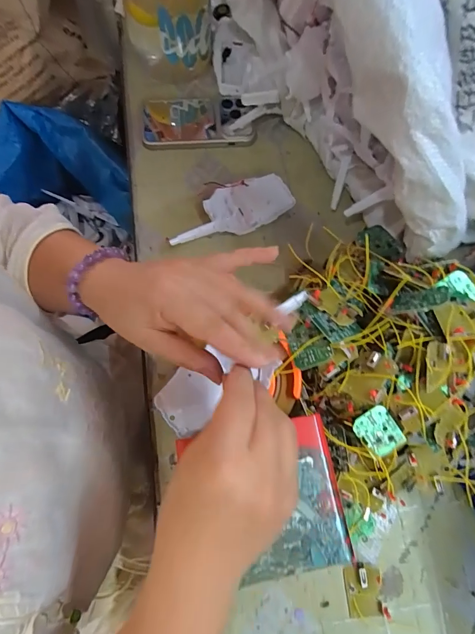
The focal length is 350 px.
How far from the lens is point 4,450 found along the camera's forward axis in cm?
21.2

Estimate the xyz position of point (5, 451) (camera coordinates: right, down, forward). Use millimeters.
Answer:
(-148, 86, 213)

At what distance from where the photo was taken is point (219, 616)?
18.6 cm

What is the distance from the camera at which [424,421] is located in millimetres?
293

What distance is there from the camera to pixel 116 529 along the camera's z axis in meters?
0.320

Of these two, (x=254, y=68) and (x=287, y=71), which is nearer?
(x=287, y=71)

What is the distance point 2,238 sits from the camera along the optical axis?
0.306 m

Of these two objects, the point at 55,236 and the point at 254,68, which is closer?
the point at 55,236

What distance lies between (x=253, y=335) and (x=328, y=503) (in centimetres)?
14.6

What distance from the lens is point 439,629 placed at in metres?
0.310

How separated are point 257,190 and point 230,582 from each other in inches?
15.49

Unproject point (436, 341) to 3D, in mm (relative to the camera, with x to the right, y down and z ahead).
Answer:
(162, 21, 286)

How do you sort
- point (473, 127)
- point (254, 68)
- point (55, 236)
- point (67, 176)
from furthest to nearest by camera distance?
1. point (67, 176)
2. point (254, 68)
3. point (55, 236)
4. point (473, 127)

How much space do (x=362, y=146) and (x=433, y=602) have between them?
0.471 m

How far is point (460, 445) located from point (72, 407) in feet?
1.145

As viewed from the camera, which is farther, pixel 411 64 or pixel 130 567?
pixel 130 567

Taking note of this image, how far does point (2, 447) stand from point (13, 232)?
0.191 meters

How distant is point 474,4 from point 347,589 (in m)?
0.448

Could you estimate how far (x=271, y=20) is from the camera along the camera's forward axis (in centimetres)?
43.2

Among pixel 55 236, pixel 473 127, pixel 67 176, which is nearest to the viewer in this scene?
pixel 473 127

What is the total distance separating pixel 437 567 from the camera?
33.1 cm

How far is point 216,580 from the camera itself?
183 mm

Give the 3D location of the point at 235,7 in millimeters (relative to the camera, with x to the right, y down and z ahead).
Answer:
(-3, -350, 415)
